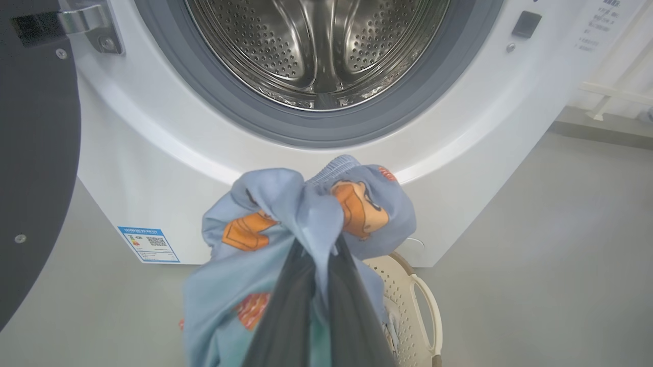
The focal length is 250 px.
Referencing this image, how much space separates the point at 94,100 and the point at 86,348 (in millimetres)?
396

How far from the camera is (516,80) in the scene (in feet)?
0.890

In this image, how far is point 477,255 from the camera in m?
0.622

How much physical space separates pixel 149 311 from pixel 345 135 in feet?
1.489

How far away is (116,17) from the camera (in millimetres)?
210

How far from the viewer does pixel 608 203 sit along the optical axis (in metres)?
0.868

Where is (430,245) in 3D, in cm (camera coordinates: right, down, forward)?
(19.7, 9.3, 48.2)

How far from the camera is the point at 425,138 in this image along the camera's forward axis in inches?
12.74

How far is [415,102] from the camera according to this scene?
289mm

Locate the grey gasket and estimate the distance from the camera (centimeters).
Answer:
(316, 128), 30.9 centimeters

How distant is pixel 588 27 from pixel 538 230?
66.8 cm

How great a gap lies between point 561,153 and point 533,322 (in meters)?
0.980

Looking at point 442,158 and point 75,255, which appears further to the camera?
point 75,255

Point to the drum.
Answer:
(316,45)

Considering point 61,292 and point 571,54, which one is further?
point 61,292

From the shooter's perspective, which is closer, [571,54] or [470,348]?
[571,54]

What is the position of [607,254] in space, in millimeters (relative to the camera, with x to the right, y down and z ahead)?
(812, 163, 688)

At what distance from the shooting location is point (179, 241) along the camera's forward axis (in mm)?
420

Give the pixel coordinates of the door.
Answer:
(35, 179)

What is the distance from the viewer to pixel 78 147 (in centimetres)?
21.3
